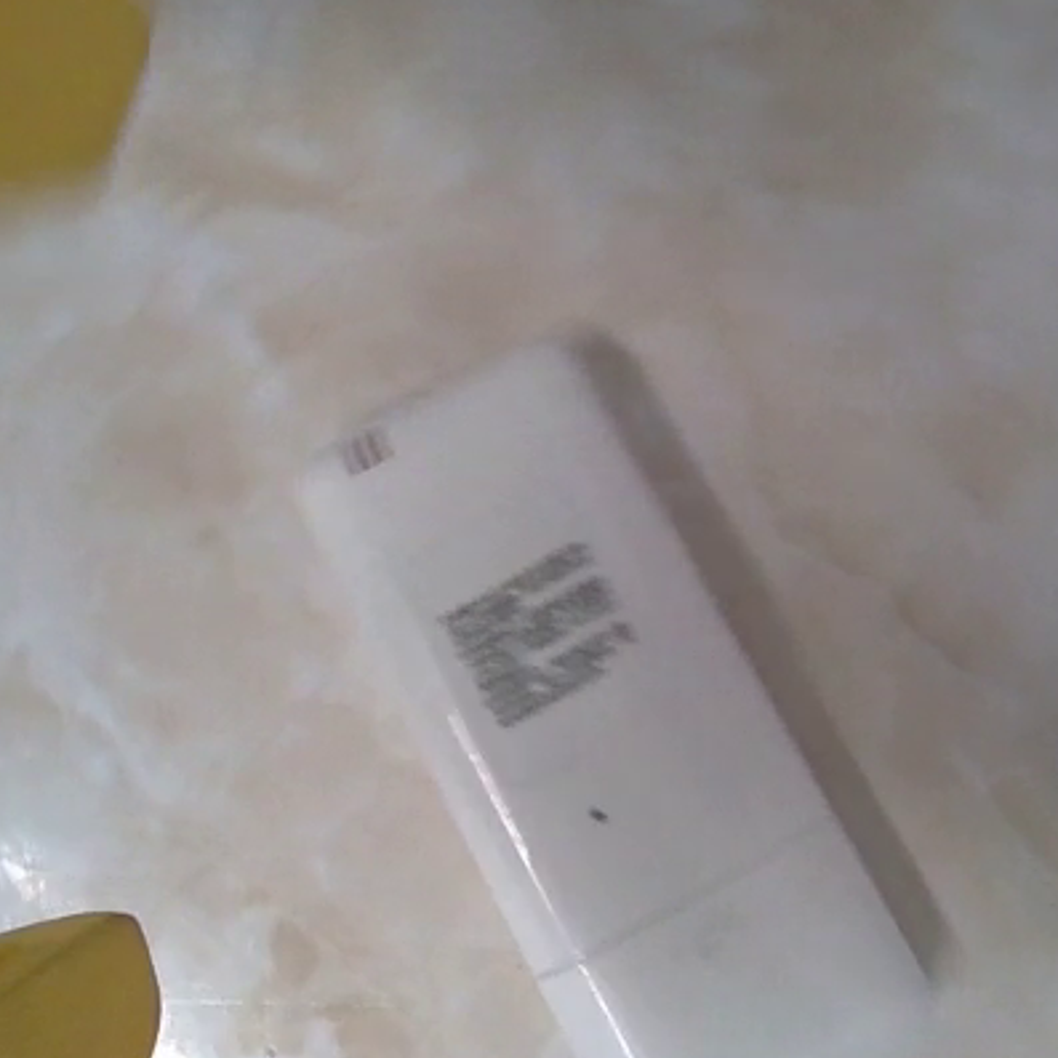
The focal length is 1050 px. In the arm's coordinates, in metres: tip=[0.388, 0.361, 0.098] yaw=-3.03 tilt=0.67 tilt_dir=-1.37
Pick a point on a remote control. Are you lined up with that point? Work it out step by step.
Remote control: pixel (608, 750)
Where the gripper would land, going straight down: (697, 900)
Gap right in the image: about -0.014 m
Gap up in the image: about 0.023 m
Image right, in the arm's axes = (cos(yaw), sin(yaw)) = (cos(-3.03), sin(-3.03)) = (-0.994, -0.111)
Image up, in the arm's axes = (-sin(yaw), cos(yaw)) = (0.111, -0.994)
Move = gap right * image right + gap up * image up = -0.014 * (-0.994, -0.111) + 0.023 * (0.111, -0.994) = (0.016, -0.021) m
New position = tip + move = (0.388, 0.361) + (0.016, -0.021) = (0.404, 0.340) m
Length of the move = sqrt(0.016^2 + (-0.021)^2) = 0.026 m
Lined up (within 0.02 m)? 0.026 >= 0.02, so no
